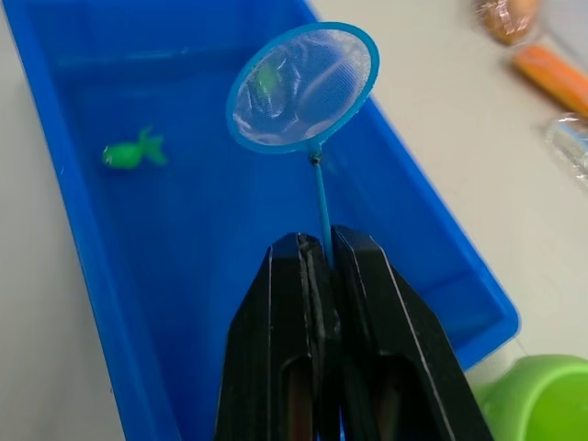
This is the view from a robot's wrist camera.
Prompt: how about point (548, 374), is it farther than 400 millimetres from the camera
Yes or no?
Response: No.

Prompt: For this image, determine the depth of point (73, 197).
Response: Its depth is about 150 millimetres.

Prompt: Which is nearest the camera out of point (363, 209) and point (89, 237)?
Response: Point (89, 237) is nearer.

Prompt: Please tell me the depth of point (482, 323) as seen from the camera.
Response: Roughly 194 millimetres from the viewpoint.

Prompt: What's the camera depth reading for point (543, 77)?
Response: Point (543, 77) sits about 443 millimetres away.

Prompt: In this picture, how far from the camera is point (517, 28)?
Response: Somewhere near 484 millimetres.

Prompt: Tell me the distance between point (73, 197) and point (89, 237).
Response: About 21 millimetres apart.

